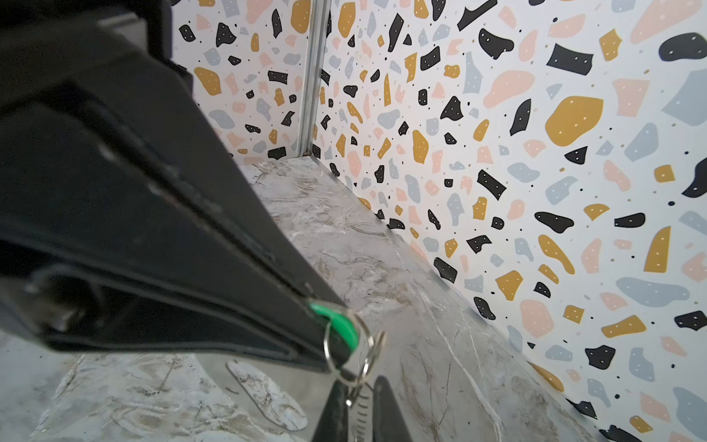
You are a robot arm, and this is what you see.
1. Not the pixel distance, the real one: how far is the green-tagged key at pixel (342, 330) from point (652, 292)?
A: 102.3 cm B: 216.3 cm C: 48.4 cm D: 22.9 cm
C
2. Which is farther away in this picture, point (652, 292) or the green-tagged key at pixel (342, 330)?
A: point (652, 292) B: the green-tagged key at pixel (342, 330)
A
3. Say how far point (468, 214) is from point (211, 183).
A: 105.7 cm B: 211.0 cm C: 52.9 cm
C
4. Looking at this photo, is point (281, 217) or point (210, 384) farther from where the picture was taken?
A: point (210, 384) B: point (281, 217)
B
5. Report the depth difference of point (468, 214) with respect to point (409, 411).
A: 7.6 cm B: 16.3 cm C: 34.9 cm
B
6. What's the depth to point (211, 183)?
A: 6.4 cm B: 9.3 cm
A
